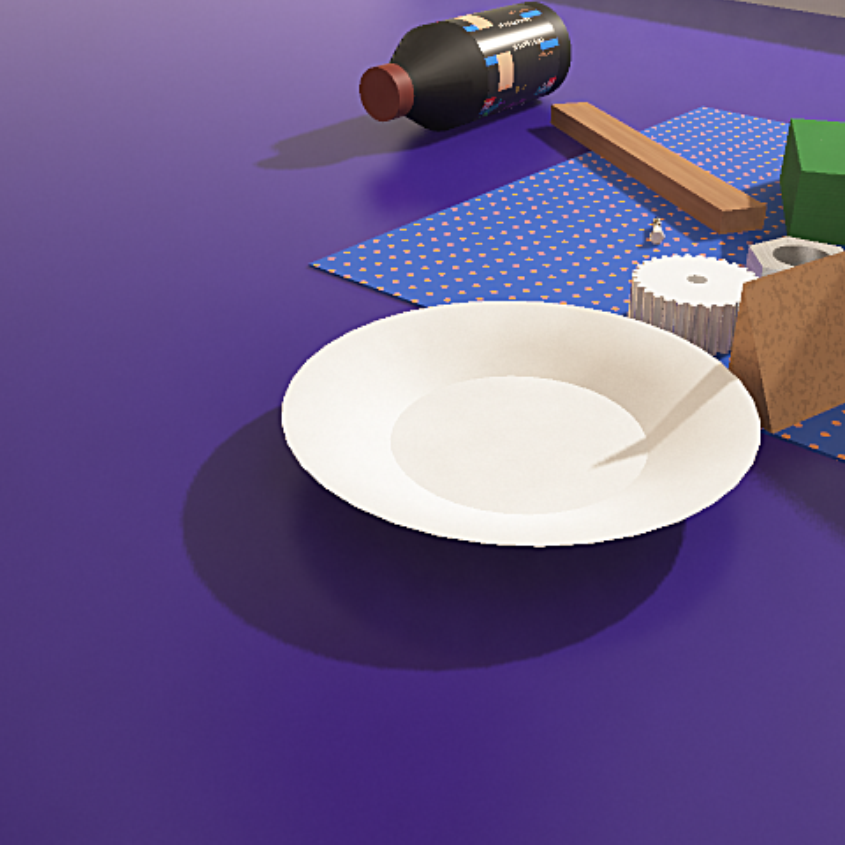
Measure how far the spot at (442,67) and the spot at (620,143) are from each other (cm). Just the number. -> 11
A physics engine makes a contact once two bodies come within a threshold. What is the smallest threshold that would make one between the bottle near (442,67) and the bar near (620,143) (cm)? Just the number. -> 2
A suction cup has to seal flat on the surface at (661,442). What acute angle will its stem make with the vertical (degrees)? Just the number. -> 29
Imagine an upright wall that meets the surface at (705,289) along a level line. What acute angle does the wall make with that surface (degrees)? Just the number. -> 84
